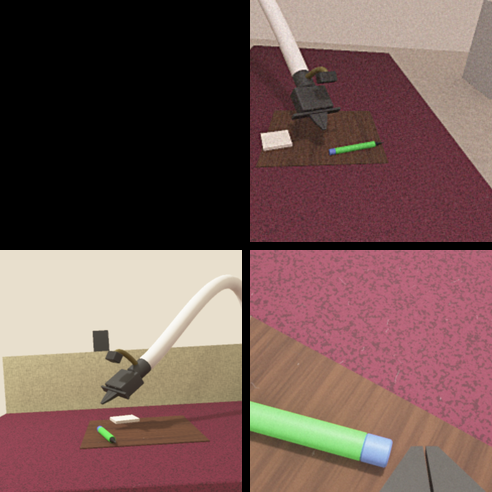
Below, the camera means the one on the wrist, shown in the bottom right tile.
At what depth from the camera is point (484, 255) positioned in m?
0.254

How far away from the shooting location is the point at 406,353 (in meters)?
0.203

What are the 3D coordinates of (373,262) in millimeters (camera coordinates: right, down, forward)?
(2, -90, 244)

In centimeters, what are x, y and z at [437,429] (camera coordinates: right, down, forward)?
(4.0, 3.6, 17.5)

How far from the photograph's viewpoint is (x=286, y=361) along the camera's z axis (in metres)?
0.195

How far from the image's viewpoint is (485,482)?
0.161 metres

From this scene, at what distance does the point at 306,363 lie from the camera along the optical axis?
0.637ft

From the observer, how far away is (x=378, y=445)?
0.507 feet

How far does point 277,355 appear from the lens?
7.74 inches

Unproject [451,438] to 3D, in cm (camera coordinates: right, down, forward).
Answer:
(4.8, 4.0, 17.3)

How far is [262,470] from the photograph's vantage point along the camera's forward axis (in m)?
0.162

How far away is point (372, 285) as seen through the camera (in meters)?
0.232
